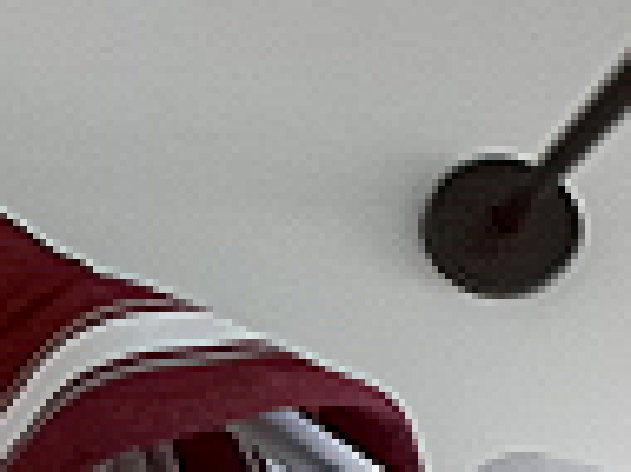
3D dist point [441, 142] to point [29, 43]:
17.4 cm.
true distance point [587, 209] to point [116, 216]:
17.9 cm.
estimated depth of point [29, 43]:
24.3 cm.
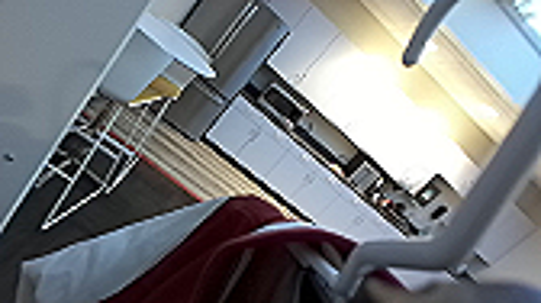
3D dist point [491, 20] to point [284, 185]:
310.3 cm.
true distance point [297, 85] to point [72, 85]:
382.6 cm.
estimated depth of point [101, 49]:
31.7 cm.
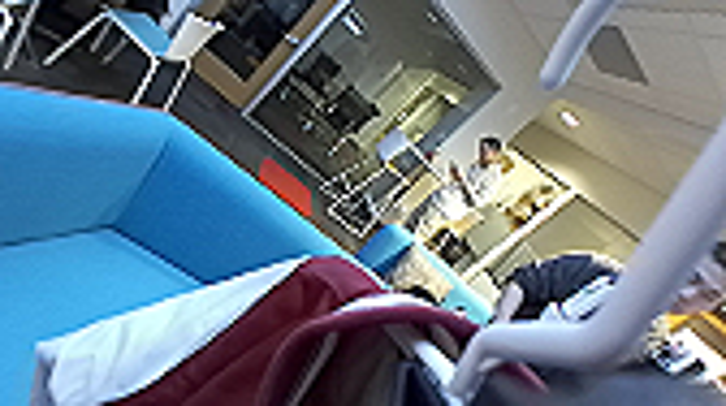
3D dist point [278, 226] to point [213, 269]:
21.6 cm.
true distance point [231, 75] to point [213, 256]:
304.9 cm.
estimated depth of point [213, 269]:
106.5 cm.
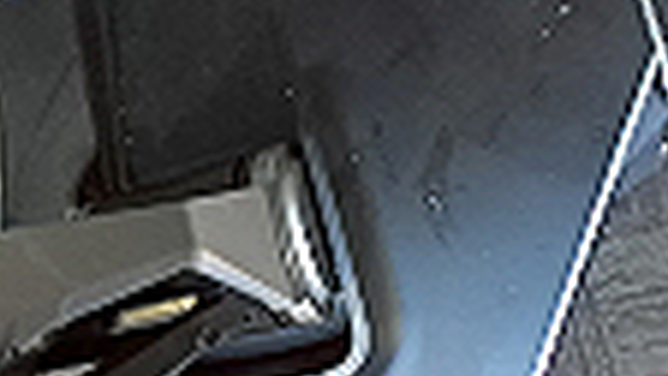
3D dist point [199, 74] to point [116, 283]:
33.2 cm.
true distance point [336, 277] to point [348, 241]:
3.4 cm.
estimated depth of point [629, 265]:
65.9 cm.
